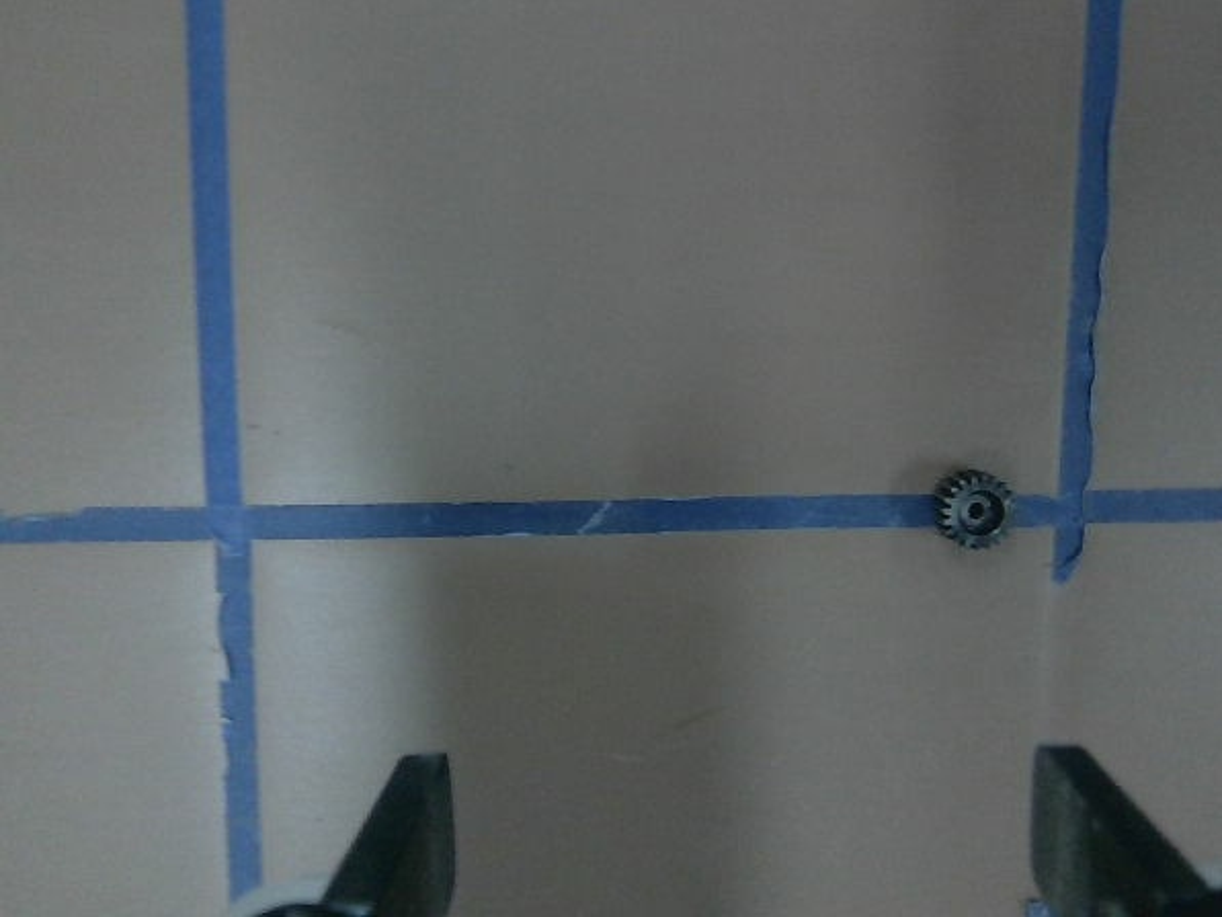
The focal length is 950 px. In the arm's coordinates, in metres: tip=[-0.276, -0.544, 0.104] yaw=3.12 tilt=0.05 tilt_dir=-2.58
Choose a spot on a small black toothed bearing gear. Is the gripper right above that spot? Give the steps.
Small black toothed bearing gear: pixel (972, 501)
Spot straight below the gripper: (689, 591)
Offset right in the image: about 0.081 m
Offset up in the image: about 0.025 m
Image right, in the arm's axes = (cos(yaw), sin(yaw)) = (cos(3.12), sin(3.12)) = (-1.000, 0.022)
Image up, in the arm's axes = (-sin(yaw), cos(yaw)) = (-0.022, -1.000)
Move = offset right * image right + offset up * image up = 0.081 * (-1.000, 0.022) + 0.025 * (-0.022, -1.000) = (-0.082, -0.023) m
New position = tip + move = (-0.276, -0.544) + (-0.082, -0.023) = (-0.358, -0.567) m
Distance to move = sqrt((-0.082)^2 + (-0.023)^2) = 0.085 m
Lined up (within 0.02 m)? 0.085 >= 0.02, so no
